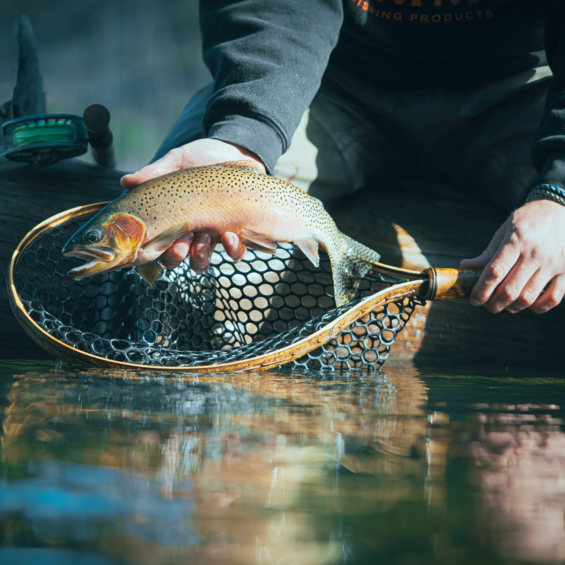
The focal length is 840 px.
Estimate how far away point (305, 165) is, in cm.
115.4
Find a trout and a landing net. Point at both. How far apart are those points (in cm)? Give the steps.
Trout: pixel (214, 217), depth ≈ 80.8 cm
Landing net: pixel (196, 308), depth ≈ 101.5 cm
Gap in the image plane ≈ 10.1 cm
Depth gap = 101.5 - 80.8 = 20.7 cm
Straight-line distance = √(gap in the image plane² + depth gap²) = √(10.1² + 20.7²) = 23.0 cm
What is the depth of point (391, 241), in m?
1.137
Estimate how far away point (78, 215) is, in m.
0.899
